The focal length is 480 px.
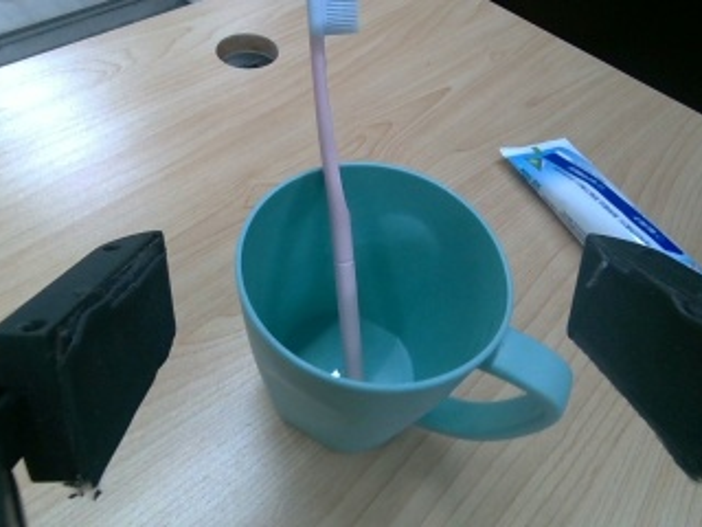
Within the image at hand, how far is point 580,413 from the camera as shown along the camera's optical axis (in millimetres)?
236

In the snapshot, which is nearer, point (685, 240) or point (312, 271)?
point (312, 271)

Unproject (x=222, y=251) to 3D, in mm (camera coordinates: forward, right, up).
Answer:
(266, -72, 7)

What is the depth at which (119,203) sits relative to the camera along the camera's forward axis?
0.28 m

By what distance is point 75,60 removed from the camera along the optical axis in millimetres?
345

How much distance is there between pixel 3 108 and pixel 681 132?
0.50m

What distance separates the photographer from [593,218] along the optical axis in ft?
0.93

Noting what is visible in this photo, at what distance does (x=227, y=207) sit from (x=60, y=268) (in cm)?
9.5

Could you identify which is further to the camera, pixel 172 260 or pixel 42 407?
pixel 172 260

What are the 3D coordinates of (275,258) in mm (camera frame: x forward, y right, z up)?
(180, -29, 2)

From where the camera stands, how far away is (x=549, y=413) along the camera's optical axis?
0.486ft

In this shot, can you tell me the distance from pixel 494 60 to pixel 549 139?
0.10 metres

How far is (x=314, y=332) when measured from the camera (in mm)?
235

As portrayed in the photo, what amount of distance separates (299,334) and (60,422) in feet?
0.55

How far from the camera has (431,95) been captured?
0.37 m

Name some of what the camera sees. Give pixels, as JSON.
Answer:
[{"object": "handle", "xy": [501, 385]}]

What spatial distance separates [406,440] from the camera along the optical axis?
0.22 m

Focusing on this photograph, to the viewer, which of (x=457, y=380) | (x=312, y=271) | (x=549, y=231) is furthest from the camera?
(x=549, y=231)
